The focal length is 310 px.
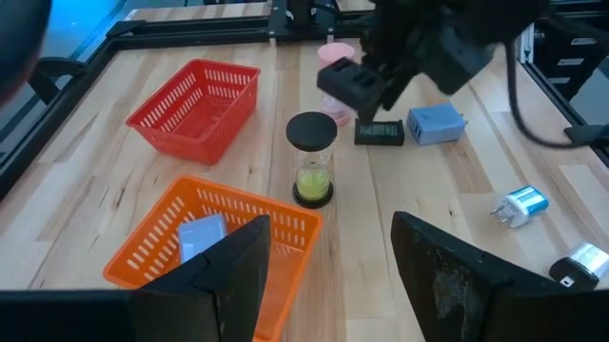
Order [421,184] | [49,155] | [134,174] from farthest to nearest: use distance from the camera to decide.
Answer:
[49,155] > [134,174] > [421,184]

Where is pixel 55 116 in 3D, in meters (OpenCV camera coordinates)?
(-0.377, -0.087, 0.458)

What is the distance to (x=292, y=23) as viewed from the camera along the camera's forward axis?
1.881ft

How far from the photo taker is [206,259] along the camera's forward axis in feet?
0.23

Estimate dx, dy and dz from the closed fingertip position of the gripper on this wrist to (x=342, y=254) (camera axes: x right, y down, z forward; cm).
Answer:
(2.5, 6.1, 19.7)

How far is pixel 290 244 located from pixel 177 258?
4.54 inches

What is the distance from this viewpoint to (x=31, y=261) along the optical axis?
0.32 m

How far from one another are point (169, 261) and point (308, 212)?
0.15 metres

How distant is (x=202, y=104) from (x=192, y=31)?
0.23m

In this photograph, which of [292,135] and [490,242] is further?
[490,242]

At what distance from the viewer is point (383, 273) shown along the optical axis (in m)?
0.29

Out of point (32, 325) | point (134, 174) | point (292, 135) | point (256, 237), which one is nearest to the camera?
point (32, 325)

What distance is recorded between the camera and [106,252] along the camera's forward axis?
320 mm

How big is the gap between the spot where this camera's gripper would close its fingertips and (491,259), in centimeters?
5.1

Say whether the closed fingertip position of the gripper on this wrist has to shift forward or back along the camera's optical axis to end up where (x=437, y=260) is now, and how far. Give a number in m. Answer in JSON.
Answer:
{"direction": "back", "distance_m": 0.033}

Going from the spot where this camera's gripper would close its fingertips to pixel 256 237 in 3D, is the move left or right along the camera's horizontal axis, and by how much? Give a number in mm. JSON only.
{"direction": "left", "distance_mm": 24}

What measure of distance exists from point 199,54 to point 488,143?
0.51 m

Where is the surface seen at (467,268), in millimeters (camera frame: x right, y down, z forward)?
(35, 20, 66)

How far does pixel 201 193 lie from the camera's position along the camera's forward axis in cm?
31.3

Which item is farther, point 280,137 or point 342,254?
point 280,137

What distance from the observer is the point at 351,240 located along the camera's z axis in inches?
12.40

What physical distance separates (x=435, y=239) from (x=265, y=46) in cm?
57.6

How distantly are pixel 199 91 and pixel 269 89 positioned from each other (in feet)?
0.35

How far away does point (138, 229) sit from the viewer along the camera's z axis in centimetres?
26.9

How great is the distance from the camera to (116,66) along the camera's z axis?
1.848 ft

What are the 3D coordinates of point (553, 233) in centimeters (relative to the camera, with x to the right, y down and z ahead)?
(24.9, 6.0, 30.8)

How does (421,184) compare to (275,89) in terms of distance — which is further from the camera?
(275,89)
